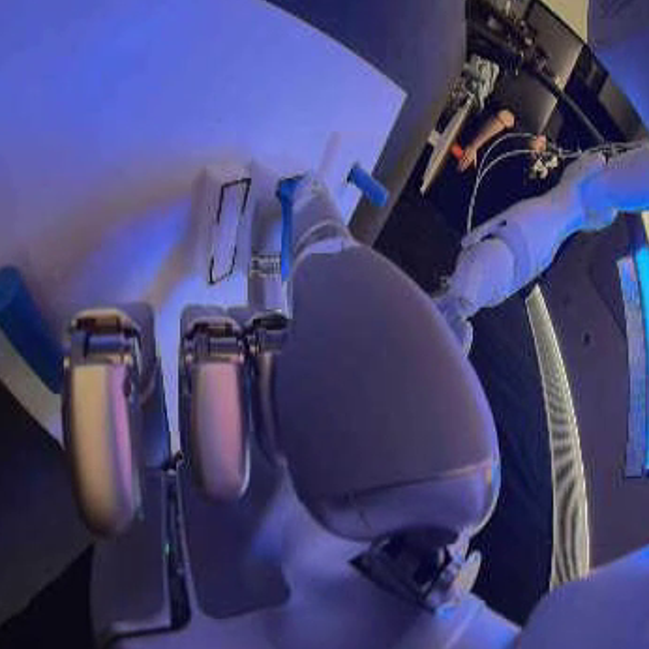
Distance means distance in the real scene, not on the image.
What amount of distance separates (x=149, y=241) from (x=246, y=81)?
0.074 metres

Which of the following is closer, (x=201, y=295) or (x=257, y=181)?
(x=257, y=181)

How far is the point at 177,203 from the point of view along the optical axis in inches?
3.83

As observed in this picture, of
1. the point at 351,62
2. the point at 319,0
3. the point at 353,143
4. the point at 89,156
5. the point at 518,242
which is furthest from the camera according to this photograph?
the point at 518,242

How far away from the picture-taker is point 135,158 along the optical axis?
0.068 m

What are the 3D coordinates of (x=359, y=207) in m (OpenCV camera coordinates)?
(0.057, -0.148, 0.383)

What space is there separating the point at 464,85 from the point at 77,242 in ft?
5.870

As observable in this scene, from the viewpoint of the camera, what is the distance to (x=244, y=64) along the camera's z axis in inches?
3.15

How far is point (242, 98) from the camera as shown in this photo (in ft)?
0.299

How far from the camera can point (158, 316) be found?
130mm

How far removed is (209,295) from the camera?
165 millimetres

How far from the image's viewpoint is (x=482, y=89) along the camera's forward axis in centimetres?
95.9

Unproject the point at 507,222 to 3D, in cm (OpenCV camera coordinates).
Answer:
(32.0, -13.0, 36.0)

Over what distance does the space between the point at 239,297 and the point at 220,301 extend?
0.078ft

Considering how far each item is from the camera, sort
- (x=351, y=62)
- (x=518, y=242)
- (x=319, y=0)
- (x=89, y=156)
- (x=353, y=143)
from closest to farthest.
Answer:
(x=89, y=156) → (x=319, y=0) → (x=351, y=62) → (x=353, y=143) → (x=518, y=242)

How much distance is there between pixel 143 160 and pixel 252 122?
0.188 feet

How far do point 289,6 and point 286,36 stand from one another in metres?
0.012

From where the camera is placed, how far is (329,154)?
186 mm

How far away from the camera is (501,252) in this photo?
1.137ft

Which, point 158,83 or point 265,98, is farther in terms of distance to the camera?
point 265,98

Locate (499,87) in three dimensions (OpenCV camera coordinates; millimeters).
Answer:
(1057, -1047, 999)

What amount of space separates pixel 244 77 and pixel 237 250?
0.256ft

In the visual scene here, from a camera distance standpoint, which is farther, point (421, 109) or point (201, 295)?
point (421, 109)
